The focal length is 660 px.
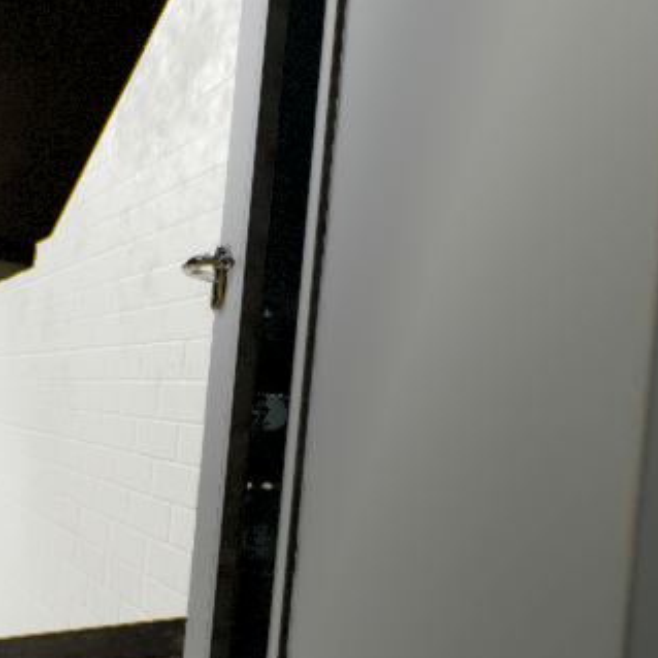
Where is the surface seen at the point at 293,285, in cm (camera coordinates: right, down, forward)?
(-6, -6, 103)

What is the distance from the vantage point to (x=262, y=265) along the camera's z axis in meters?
1.15

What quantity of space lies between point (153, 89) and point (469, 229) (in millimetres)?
2967

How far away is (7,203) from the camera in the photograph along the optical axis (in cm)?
386

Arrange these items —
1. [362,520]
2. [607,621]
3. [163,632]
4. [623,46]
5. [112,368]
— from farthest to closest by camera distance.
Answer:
1. [112,368]
2. [163,632]
3. [362,520]
4. [623,46]
5. [607,621]

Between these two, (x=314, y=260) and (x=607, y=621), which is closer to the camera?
(x=607, y=621)

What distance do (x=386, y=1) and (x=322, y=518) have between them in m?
0.60

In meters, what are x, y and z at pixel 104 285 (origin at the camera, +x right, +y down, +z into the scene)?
(-1.18, -0.22, 3.40)

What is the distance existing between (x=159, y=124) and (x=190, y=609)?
97.2 inches

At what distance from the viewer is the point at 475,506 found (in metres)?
0.55

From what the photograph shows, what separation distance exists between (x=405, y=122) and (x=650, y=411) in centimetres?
43

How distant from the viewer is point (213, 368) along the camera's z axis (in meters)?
1.28

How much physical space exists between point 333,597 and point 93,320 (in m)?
3.03

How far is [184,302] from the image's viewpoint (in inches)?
107

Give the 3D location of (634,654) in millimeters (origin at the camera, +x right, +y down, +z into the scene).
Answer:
(188, 204, 409)

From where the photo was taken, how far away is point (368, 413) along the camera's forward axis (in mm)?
723

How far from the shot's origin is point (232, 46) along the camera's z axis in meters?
2.71

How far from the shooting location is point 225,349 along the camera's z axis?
1.22 metres

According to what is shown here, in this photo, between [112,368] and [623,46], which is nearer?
[623,46]

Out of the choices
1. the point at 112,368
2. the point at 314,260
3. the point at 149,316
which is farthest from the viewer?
the point at 112,368

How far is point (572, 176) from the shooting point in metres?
0.52

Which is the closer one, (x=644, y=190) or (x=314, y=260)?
(x=644, y=190)

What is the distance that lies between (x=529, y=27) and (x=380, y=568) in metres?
0.49
